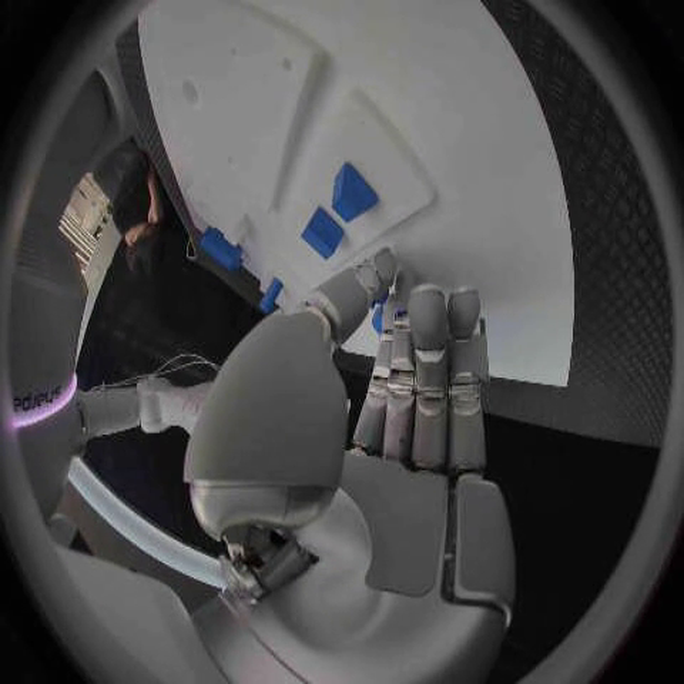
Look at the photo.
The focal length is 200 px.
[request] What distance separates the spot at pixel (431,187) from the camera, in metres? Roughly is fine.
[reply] 0.07m.
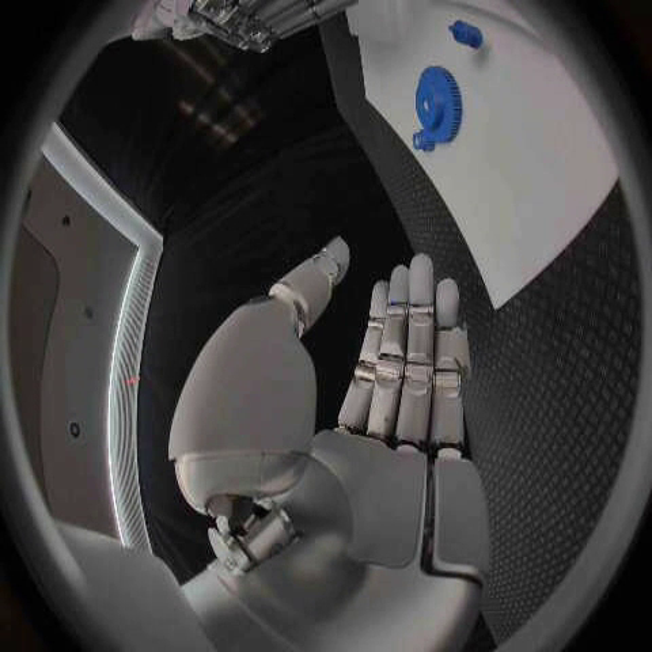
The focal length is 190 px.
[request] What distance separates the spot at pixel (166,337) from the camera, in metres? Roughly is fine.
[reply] 1.00m.
